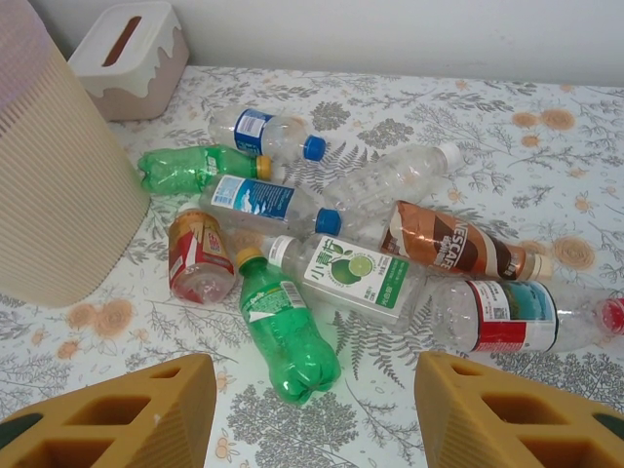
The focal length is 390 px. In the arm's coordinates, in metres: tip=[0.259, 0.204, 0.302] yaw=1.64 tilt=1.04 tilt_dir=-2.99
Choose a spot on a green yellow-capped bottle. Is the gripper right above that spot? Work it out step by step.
Green yellow-capped bottle: at (286, 327)
Where the gripper would land: (364, 451)
Gap right in the image ≈ -0.060 m
Gap up in the image ≈ 0.095 m
Image right, in the arm's axes = (cos(yaw), sin(yaw)) = (cos(1.64), sin(1.64)) = (-0.069, 0.998)
Image up, in the arm's axes = (-sin(yaw), cos(yaw)) = (-0.998, -0.069)
Move = gap right × image right + gap up × image up = -0.060 × (-0.069, 0.998) + 0.095 × (-0.998, -0.069) = (-0.091, -0.066) m
Target = tip + move = (0.259, 0.204) + (-0.091, -0.066) = (0.168, 0.138) m
Length of the move = √((-0.091)² + (-0.066)²) = 0.112 m
Lined up (within 0.02 m)? 0.112 ≥ 0.02, so no
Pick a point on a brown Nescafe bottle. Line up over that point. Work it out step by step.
Brown Nescafe bottle: at (453, 239)
Where the gripper would land: (364, 451)
Gap right in the image ≈ 0.101 m
Gap up in the image ≈ 0.171 m
Image right, in the arm's axes = (cos(yaw), sin(yaw)) = (cos(1.64), sin(1.64)) = (-0.069, 0.998)
Image up, in the arm's axes = (-sin(yaw), cos(yaw)) = (-0.998, -0.069)
Move = gap right × image right + gap up × image up = 0.101 × (-0.069, 0.998) + 0.171 × (-0.998, -0.069) = (-0.178, 0.089) m
Target = tip + move = (0.259, 0.204) + (-0.178, 0.089) = (0.081, 0.293) m
Length of the move = √((-0.178)² + 0.089²) = 0.199 m
Lined up before moving (within 0.02 m)? 0.199 ≥ 0.02, so no
